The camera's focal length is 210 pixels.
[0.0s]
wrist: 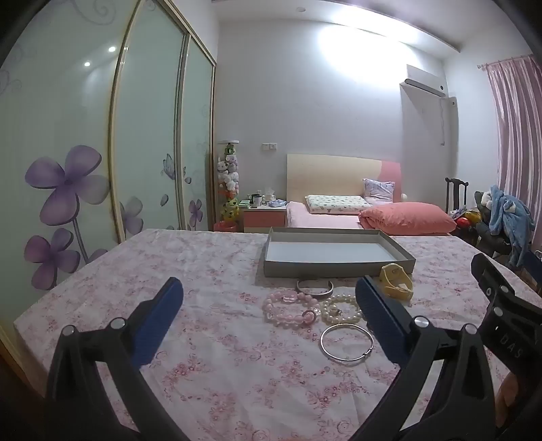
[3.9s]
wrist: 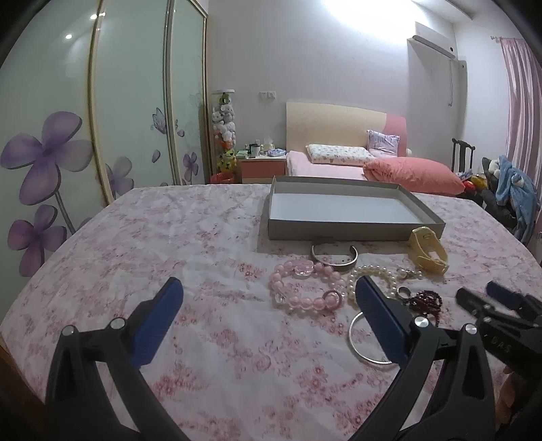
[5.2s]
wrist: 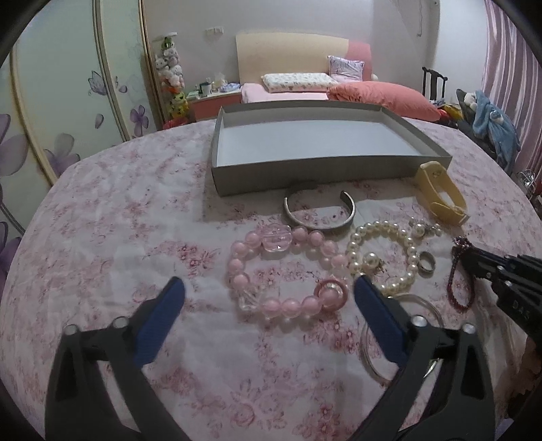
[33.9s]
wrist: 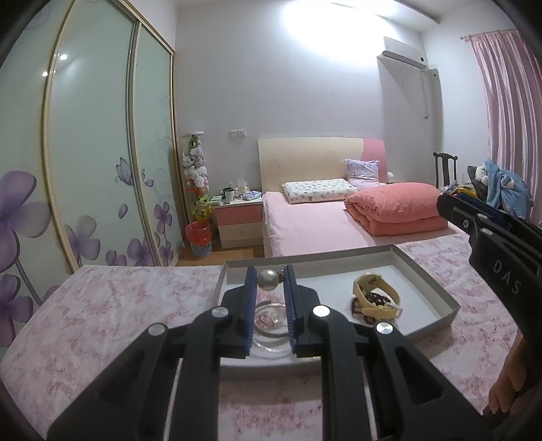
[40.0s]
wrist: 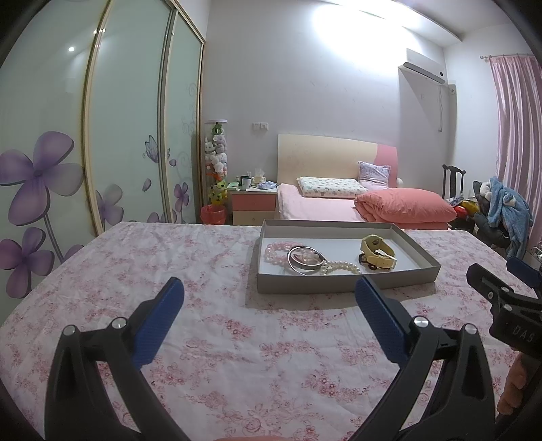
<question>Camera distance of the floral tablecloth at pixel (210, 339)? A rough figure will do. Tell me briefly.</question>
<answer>Looks like 20 cm.</answer>
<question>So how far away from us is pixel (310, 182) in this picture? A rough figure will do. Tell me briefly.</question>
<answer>198 cm, roughly.</answer>
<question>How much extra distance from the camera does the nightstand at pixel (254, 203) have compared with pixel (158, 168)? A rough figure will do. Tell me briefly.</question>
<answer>The nightstand at pixel (254, 203) sits 68 cm further back.</answer>
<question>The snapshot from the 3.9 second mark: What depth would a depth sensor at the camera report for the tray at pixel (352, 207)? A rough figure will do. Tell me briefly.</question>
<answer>I'd estimate 41 cm.</answer>
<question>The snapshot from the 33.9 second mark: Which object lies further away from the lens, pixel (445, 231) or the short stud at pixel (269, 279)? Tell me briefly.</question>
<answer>Pixel (445, 231) is farther.</answer>
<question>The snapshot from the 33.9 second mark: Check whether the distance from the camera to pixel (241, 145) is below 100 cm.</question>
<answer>Nope.</answer>
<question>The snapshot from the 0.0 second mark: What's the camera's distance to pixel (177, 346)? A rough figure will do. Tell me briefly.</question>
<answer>Estimated at 21 cm.</answer>
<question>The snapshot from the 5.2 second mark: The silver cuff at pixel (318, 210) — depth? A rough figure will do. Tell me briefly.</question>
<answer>I'd estimate 19 cm.</answer>
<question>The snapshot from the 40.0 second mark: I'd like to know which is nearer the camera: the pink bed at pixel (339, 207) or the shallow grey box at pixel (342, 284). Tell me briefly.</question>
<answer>The shallow grey box sits closer.</answer>
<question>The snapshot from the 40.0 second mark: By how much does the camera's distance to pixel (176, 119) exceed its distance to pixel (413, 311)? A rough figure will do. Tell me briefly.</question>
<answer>127 cm farther.</answer>
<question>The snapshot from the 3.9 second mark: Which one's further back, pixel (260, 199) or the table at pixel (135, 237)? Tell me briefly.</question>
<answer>My answer is pixel (260, 199).</answer>
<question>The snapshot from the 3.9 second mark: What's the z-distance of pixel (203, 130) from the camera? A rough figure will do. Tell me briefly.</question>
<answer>204 cm or so.</answer>
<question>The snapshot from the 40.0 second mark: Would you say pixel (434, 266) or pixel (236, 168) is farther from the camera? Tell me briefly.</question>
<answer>That would be pixel (236, 168).</answer>
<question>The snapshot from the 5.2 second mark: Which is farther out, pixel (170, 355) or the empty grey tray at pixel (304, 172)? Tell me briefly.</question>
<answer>The farther one is the empty grey tray at pixel (304, 172).</answer>
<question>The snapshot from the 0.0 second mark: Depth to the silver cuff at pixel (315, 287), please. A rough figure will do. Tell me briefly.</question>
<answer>That's 35 cm.</answer>
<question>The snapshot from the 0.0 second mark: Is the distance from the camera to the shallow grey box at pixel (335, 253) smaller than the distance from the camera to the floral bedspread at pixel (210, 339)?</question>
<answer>Nope.</answer>
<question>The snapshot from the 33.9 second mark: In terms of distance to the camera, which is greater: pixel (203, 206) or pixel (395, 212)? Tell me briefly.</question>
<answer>It's pixel (203, 206).</answer>
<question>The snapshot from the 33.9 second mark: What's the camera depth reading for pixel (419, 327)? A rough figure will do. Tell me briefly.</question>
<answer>Roughly 20 cm from the viewpoint.</answer>
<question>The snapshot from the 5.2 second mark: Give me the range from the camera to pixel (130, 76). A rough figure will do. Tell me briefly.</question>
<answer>Estimated at 107 cm.</answer>
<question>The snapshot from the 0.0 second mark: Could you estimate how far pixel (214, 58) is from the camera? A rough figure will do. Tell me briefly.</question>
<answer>189 cm from the camera.</answer>
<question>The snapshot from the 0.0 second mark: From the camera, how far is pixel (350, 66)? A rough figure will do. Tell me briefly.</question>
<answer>About 197 cm.</answer>
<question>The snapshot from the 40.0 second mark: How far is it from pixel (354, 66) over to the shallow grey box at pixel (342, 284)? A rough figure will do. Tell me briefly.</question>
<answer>About 263 cm, straight-line.</answer>
